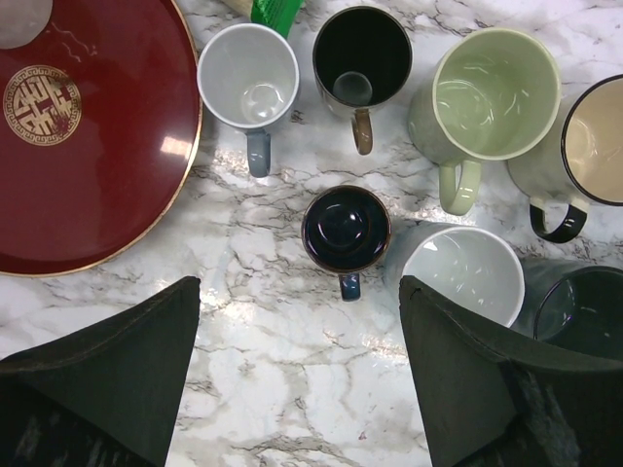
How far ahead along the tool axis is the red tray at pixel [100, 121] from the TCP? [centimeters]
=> 21.8 cm.
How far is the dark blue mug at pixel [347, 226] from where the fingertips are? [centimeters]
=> Around 19.7 cm, I'd say.
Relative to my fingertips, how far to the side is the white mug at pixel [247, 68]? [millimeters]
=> 46 mm left to line up with the white mug at pixel [247, 68].
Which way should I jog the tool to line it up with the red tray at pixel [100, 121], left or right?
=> I'm going with left.
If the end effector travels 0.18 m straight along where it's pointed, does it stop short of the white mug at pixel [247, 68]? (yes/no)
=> Yes
